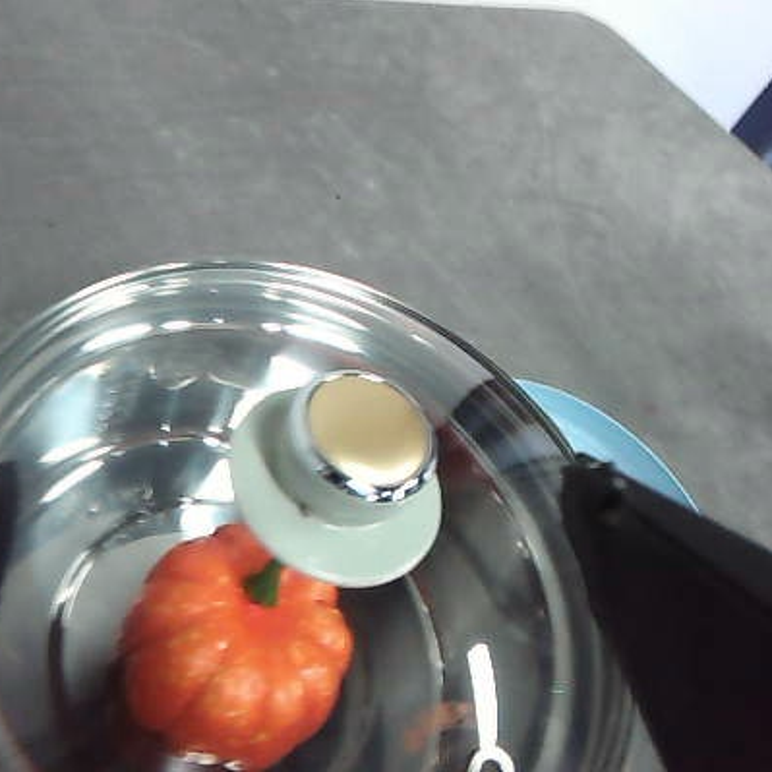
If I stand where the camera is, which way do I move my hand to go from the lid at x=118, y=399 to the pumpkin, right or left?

right

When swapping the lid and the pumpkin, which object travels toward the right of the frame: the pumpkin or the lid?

the lid

